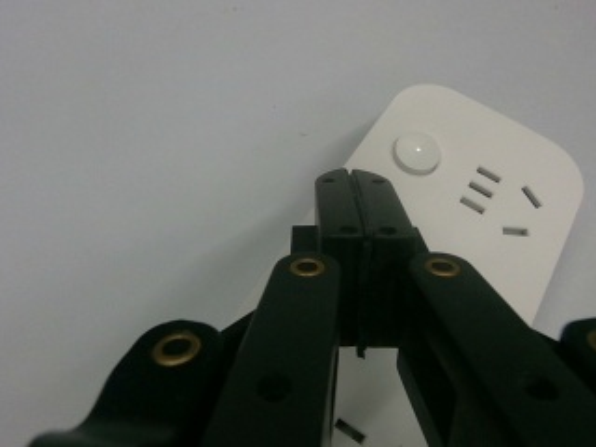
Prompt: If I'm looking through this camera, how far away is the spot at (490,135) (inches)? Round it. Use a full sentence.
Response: The z-distance from the camera to the spot at (490,135) is 5 in.

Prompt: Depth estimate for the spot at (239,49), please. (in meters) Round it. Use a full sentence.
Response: The camera sees the spot at (239,49) at a depth of 0.19 m.

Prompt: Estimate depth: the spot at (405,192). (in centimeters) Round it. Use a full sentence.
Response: Seen from the camera, the spot at (405,192) lies at a depth of 12 cm.

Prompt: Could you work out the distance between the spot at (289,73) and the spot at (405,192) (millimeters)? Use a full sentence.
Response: The segment joining the spot at (289,73) and the spot at (405,192) has a length of 90 mm.

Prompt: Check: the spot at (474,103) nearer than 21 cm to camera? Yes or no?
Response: Yes

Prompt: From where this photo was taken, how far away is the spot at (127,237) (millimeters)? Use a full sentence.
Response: Along the camera's viewing axis, the spot at (127,237) is 148 mm out.

